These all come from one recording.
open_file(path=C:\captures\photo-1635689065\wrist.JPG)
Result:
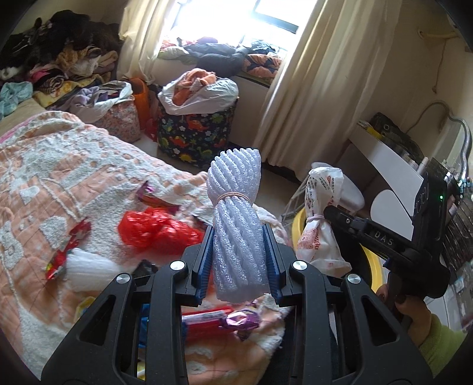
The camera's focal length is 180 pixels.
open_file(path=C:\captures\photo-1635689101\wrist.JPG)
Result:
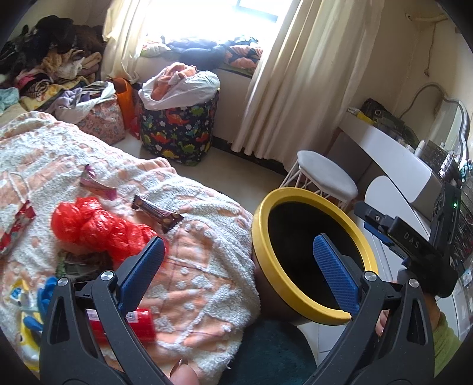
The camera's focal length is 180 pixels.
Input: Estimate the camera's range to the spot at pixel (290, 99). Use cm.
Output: 107.2 cm.
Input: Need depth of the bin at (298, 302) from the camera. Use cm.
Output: 16.6 cm.
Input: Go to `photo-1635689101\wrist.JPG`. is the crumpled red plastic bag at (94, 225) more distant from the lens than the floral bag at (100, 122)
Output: No.
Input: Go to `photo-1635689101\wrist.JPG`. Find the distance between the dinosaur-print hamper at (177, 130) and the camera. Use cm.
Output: 100.6 cm.
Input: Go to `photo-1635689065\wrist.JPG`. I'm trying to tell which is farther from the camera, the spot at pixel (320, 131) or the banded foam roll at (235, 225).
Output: The spot at pixel (320, 131).
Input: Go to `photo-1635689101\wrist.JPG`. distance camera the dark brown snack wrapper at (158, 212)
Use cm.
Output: 21.6 cm.
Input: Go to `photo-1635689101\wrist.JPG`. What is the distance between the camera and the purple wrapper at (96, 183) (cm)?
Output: 19.8 cm.
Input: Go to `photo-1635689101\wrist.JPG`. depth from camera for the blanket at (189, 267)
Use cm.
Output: 19.8 cm.
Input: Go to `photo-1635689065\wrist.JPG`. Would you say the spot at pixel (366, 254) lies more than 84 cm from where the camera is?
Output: No.
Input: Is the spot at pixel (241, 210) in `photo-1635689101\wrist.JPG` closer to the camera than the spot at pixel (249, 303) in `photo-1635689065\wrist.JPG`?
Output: No.
